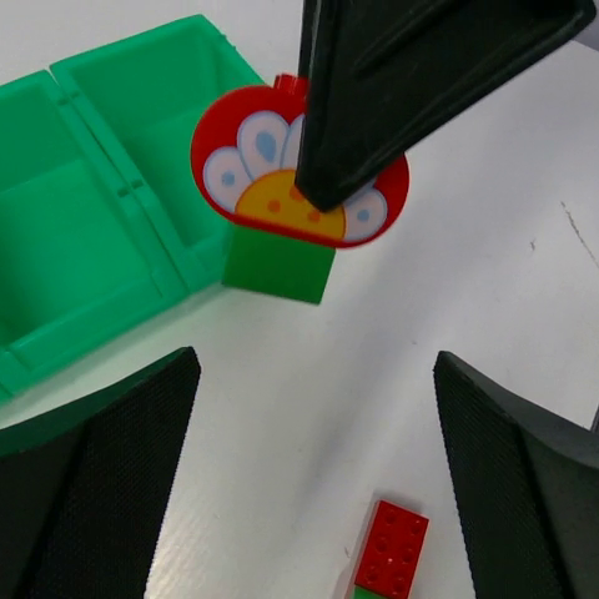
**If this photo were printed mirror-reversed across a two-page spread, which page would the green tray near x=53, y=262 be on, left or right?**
Right

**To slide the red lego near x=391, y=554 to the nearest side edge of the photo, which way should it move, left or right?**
Right

